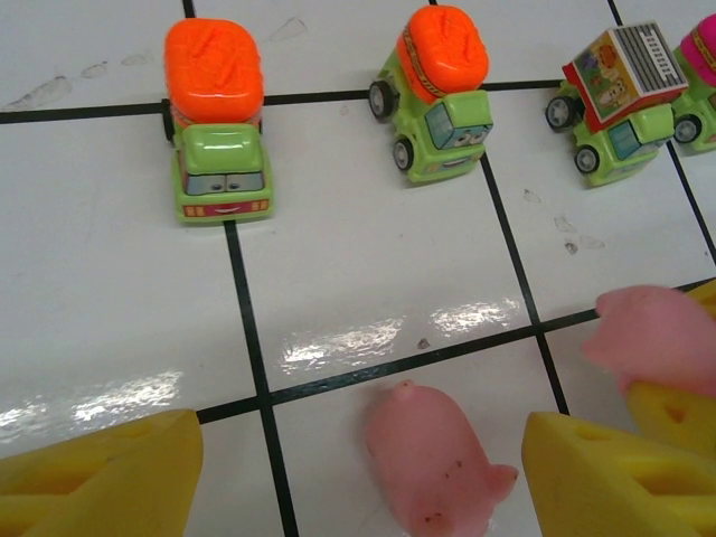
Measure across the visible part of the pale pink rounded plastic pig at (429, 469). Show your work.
Actual span ≈ 3.0 cm
Edge pixels: (390, 505), (473, 429)
Span in the image = √((473 - 390)² + (505 - 429)²) = 113 px
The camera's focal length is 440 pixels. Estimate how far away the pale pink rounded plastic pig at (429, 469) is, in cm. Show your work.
Distance = focal length × actual span / span in the image = 440 × 3.0 / 113 = 11.7 cm
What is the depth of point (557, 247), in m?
0.173
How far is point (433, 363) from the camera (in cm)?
14.8
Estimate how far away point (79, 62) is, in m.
0.143
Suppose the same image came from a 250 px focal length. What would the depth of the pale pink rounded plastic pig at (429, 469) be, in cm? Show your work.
Distance = focal length × actual span / span in the image = 250 × 3.0 / 113 = 6.6 cm
